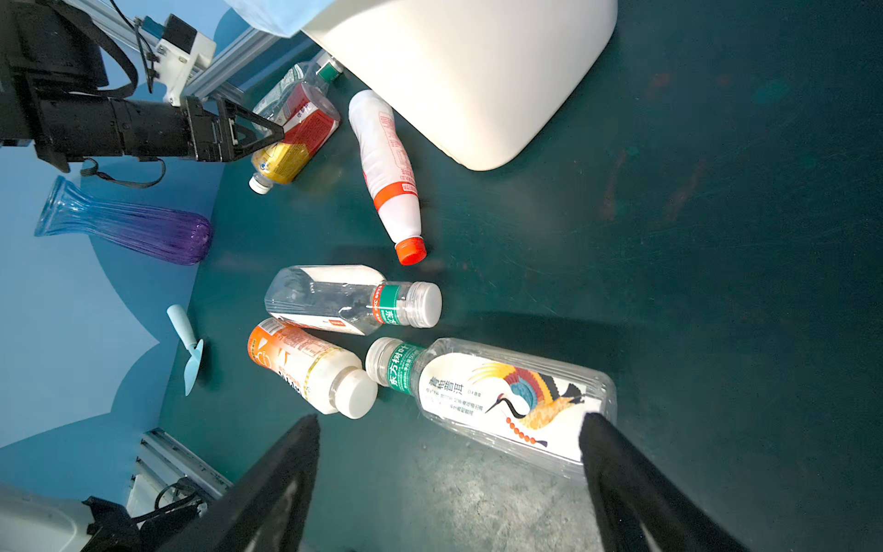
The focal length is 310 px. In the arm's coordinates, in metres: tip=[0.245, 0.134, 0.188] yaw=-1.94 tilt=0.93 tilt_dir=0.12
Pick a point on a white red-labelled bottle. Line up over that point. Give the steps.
White red-labelled bottle: at (387, 169)
Where the gripper would land: (541, 400)
Offset right in the image ≈ -0.149 m
Offset up in the image ≈ 0.209 m
Image right, in the arm's axes = (cos(yaw), sin(yaw)) = (cos(-1.94), sin(-1.94)) = (-0.361, -0.933)
Image up, in the arm's axes = (-sin(yaw), cos(yaw)) = (0.933, -0.361)
Move = offset right · image right + offset up · image up = -0.149 · (-0.361, -0.933) + 0.209 · (0.933, -0.361) = (0.249, 0.064) m
Target = tip + move = (0.245, 0.134) + (0.249, 0.064) = (0.494, 0.198) m
Distance to move = √(0.249² + 0.064²) = 0.257 m
Lined up to begin with (within 0.02 m)? 0.257 ≥ 0.02, so no
